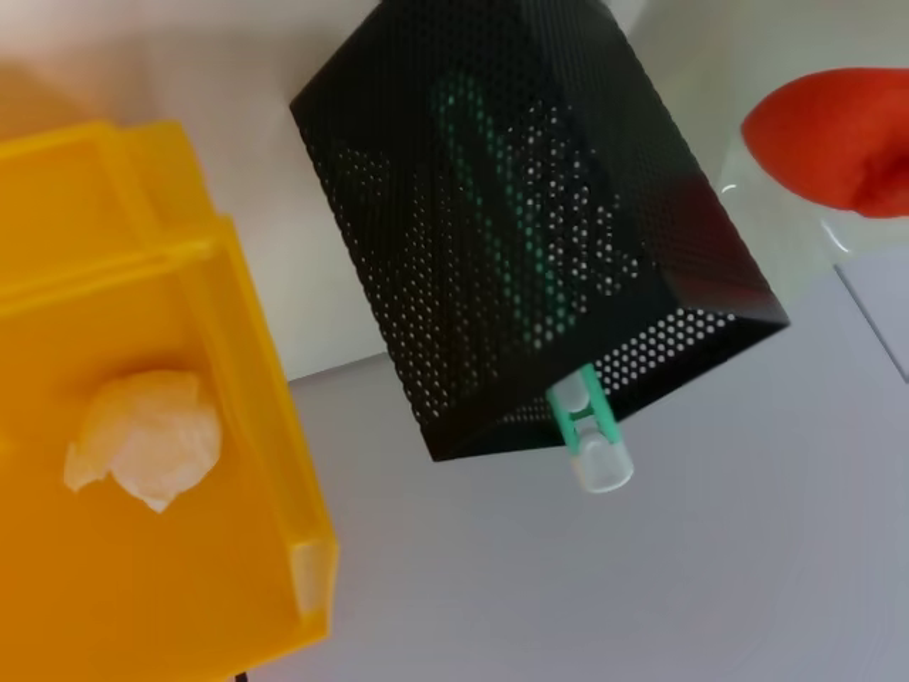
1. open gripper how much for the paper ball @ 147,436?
Roughly 4.8cm
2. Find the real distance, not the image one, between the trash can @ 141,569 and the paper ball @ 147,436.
Roughly 6.0cm
